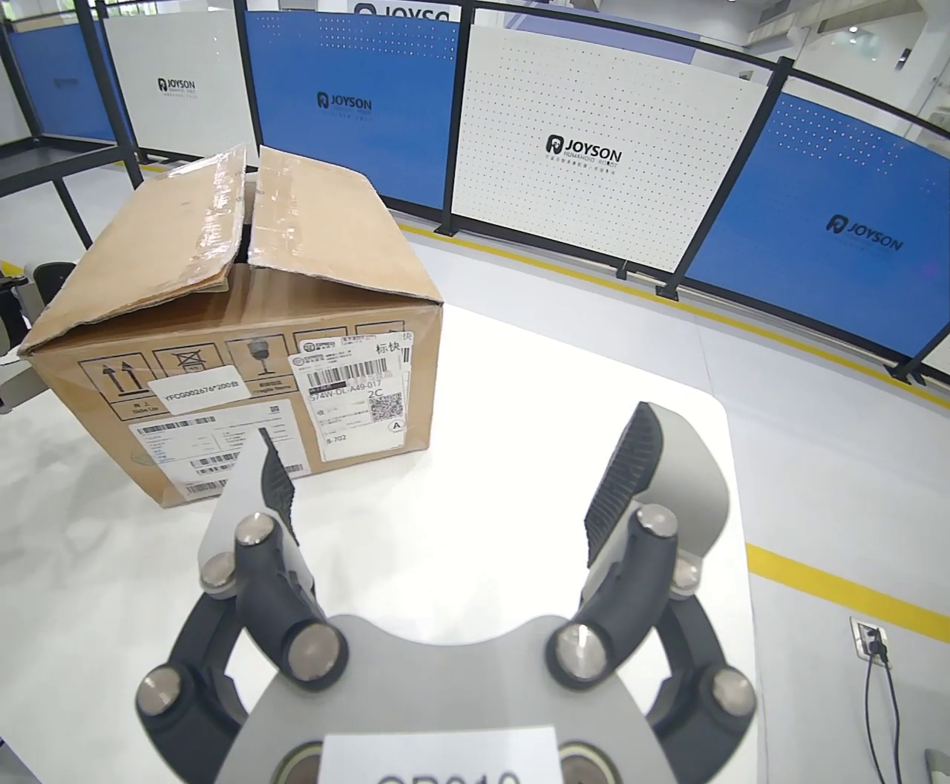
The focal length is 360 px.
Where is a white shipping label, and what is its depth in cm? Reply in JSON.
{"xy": [354, 382], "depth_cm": 26.8}
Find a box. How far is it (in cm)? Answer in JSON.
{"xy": [173, 347], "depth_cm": 20.1}
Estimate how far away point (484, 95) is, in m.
1.888
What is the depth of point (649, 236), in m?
2.095
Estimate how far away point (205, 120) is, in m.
2.472
